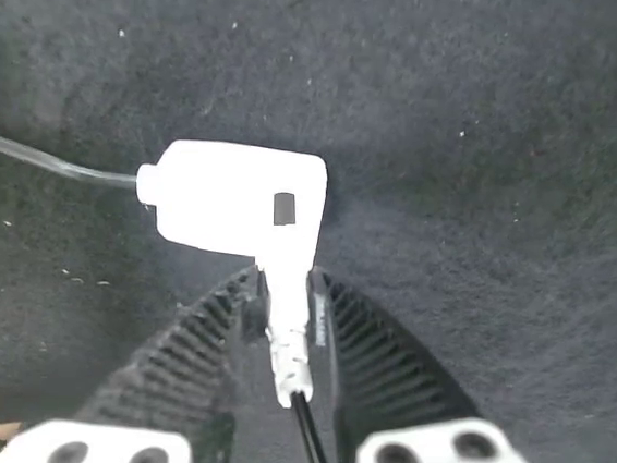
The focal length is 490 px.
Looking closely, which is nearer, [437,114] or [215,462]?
[215,462]

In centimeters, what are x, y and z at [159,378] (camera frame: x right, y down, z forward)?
(-2.7, 2.7, 9.1)

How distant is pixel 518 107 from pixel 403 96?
3.3 cm

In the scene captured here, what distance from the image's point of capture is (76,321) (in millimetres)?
196

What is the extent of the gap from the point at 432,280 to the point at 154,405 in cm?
11.5

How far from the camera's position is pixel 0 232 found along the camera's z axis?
175 mm

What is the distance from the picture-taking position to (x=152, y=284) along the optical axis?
0.18 meters

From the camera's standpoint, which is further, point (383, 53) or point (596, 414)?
point (596, 414)

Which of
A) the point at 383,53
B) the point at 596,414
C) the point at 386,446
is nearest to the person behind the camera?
the point at 386,446

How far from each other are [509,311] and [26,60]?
17.7 cm

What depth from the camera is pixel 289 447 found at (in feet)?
0.76

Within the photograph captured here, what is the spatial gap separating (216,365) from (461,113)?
0.10 metres

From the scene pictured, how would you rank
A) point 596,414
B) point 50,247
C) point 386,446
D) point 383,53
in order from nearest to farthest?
point 386,446
point 383,53
point 50,247
point 596,414

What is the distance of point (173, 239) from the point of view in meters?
0.15

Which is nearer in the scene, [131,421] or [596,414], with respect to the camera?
[131,421]

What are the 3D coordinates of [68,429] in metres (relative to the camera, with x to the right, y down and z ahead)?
(-0.038, 0.031, 0.080)

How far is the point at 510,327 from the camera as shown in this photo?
186 mm

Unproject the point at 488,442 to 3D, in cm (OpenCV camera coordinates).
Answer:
(2.8, 3.3, 7.8)

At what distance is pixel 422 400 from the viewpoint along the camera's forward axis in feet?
0.28

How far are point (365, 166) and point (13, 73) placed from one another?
4.20 inches

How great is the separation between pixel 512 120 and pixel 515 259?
51mm

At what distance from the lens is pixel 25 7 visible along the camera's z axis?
0.13m

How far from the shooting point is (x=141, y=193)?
0.506 feet
